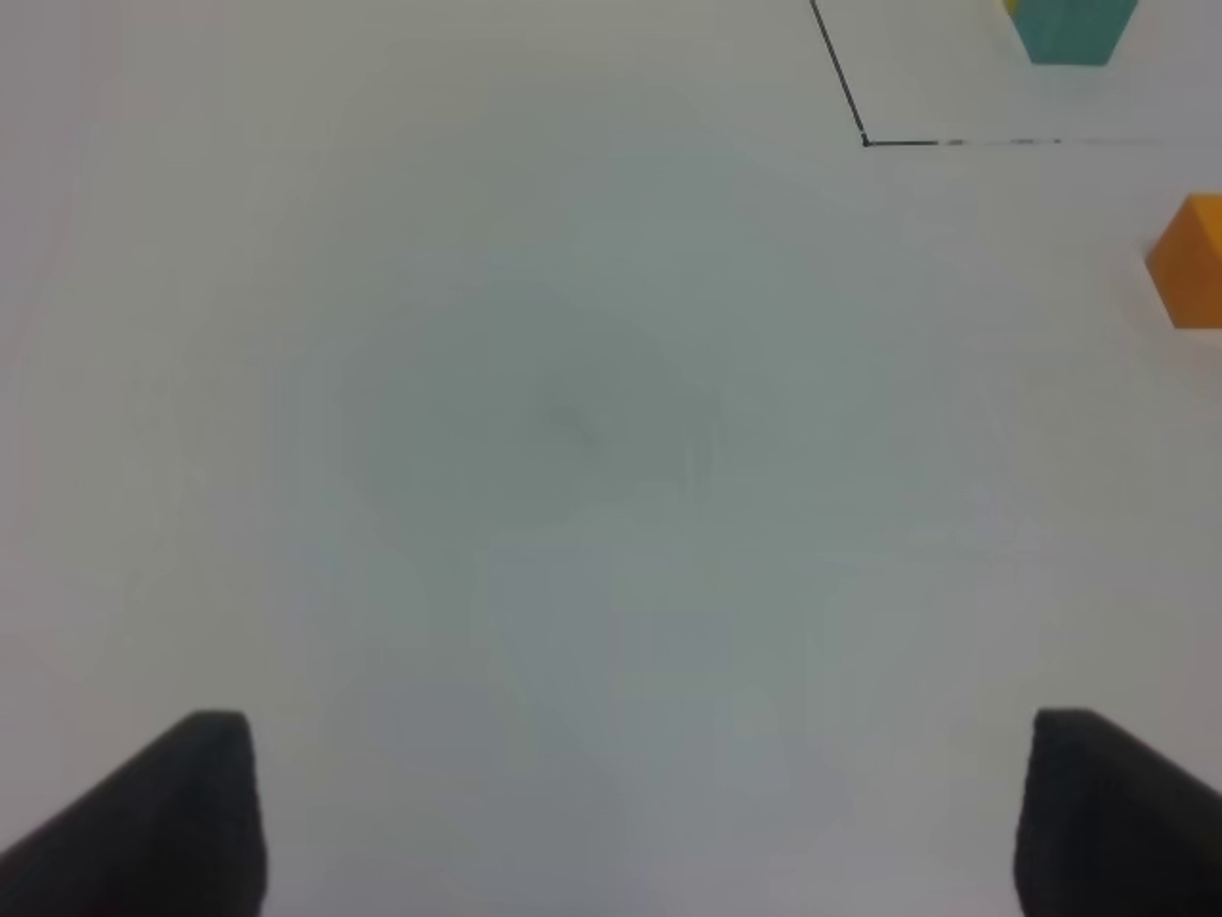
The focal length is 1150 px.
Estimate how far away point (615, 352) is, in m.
0.453
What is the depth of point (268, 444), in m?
0.414
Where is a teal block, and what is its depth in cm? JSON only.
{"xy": [1058, 29], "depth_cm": 57.0}
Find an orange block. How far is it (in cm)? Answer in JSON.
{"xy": [1186, 258], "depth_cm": 48.3}
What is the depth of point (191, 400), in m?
0.422
